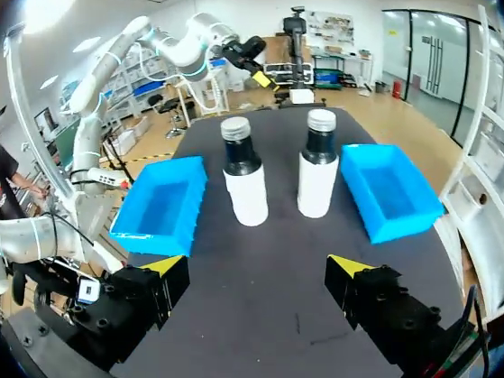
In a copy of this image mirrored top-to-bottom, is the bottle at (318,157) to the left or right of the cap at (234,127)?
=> right
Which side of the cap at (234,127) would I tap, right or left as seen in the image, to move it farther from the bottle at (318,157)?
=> right
